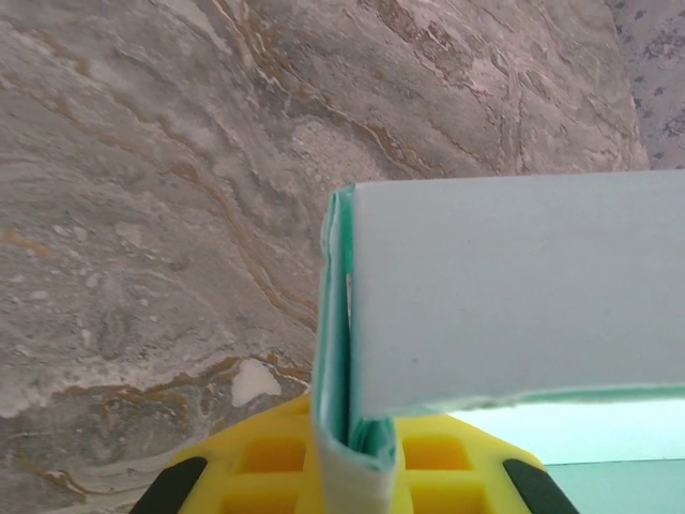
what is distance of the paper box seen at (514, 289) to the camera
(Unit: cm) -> Roughly 6.6 cm.
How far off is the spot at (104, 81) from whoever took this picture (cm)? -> Looks like 15.8 cm.
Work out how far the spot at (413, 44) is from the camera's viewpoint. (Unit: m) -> The spot at (413, 44) sits about 0.280 m away.
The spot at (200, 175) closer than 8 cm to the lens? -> no
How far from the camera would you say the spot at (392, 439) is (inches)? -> 2.4 in.
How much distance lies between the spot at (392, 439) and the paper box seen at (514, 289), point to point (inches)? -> Just about 1.2 in.
